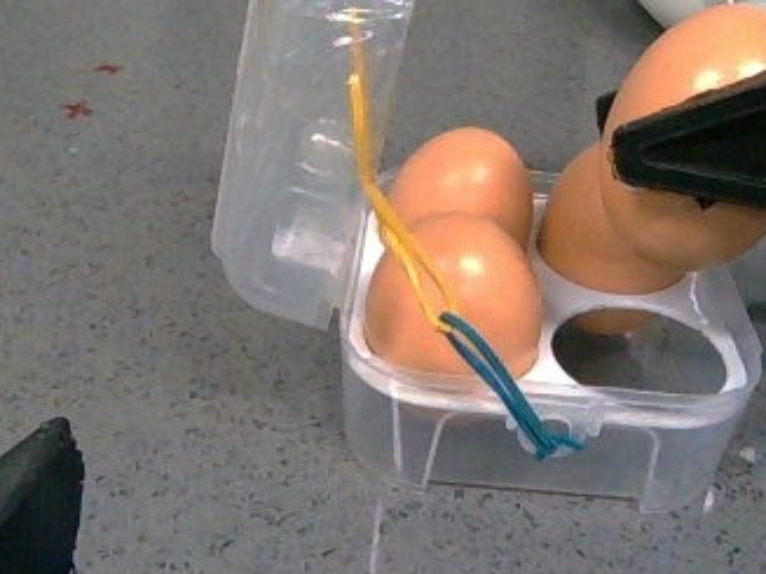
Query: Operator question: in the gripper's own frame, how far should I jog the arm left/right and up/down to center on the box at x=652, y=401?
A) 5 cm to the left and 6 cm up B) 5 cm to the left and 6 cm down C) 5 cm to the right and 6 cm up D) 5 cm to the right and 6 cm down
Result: D)
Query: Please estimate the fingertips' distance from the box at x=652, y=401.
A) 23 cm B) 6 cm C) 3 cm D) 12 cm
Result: D)
